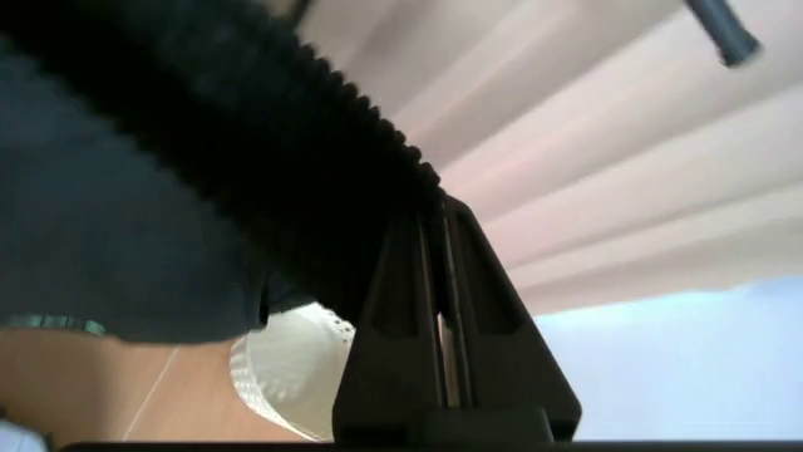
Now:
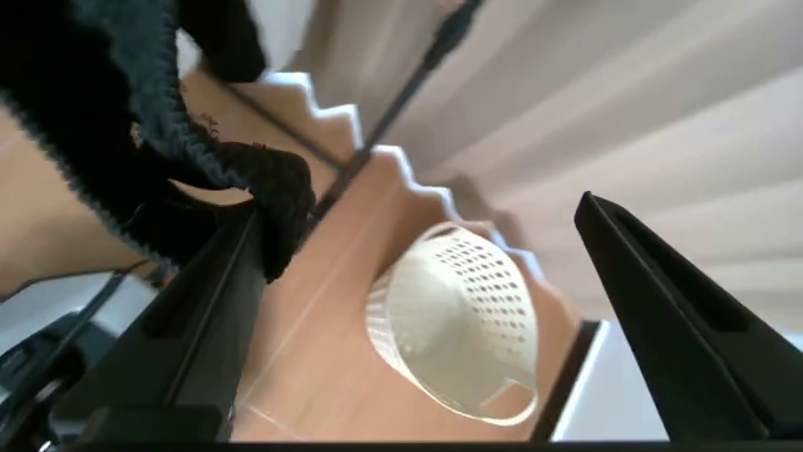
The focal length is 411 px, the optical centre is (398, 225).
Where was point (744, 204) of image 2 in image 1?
[534, 205]
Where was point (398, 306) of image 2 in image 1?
[261, 353]
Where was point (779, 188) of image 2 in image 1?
[552, 190]
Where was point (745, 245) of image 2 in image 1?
[543, 238]
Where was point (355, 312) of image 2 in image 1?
[215, 368]
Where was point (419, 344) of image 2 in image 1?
[293, 387]
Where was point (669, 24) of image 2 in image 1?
[447, 67]
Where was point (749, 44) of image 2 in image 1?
[505, 82]
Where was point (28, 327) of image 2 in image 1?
out of view
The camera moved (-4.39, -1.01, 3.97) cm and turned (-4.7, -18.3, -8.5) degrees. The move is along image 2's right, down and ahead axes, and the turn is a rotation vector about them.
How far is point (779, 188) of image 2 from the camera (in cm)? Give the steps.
Match in image 1: (552, 190)
Lens distortion: too large to triangulate
Depth by eye ≈ 67.4 cm
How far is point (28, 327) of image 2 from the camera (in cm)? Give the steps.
Match in image 1: out of view, so can't triangulate
Depth by eye ≈ 69.8 cm
